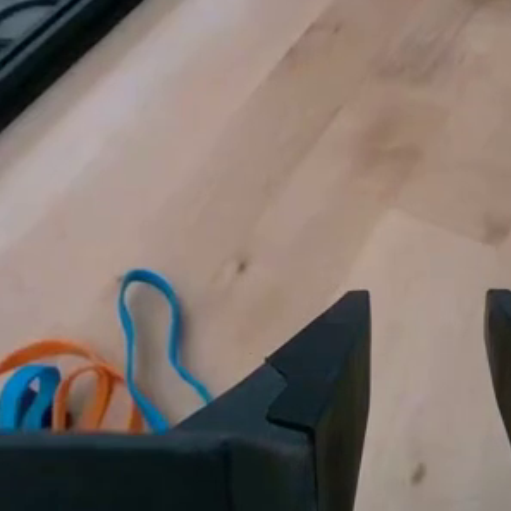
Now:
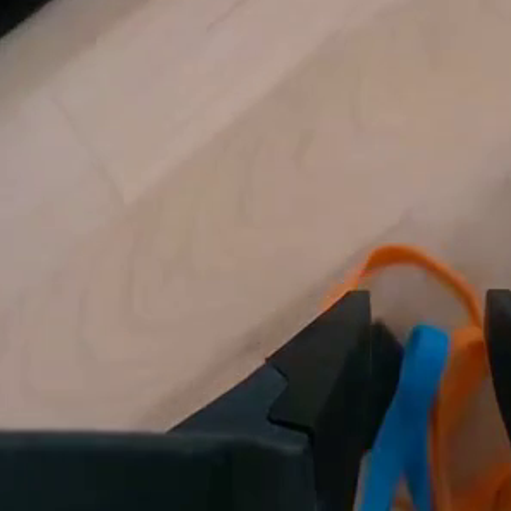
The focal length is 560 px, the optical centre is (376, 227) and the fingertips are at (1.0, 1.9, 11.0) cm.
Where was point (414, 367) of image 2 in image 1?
[25, 412]
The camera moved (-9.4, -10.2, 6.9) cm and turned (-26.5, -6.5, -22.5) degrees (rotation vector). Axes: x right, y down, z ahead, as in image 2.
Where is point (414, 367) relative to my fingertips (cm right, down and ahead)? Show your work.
Match in image 1: (25, 412)
Lens distortion: small
Corrected for the turn = (25, 412) rotated by (26.5, 6.5, 22.5) degrees = (113, 21)
Shift in y = 21 − 367 = -346 px
Pixels from centre = 21 − 227 = -206 px
Depth = (focal length × move down − pixels from centre × move ahead) / shift = (560 × (-10.2) − (-206) × 6.9) / (-346) = (-5712 − (-1421.4)) / (-346) = -4290.6 / (-346) = 12.4 cm
Right of the camera = (x − centre x) × depth / focal length = (414 − 376) × 12.4 / 560 = 0.8 cm
Down from the camera = (y − centre y) × depth / focal length = (367 − 227) × 12.4 / 560 = 3.1 cm
From the fingertips = (right, down, depth) − fingertips = (0.8, 3.1, 12.4) − (1.0, 1.9, 11.0) = (-0.2, 1.2, 1.4) cm
Between the fingers? maybe
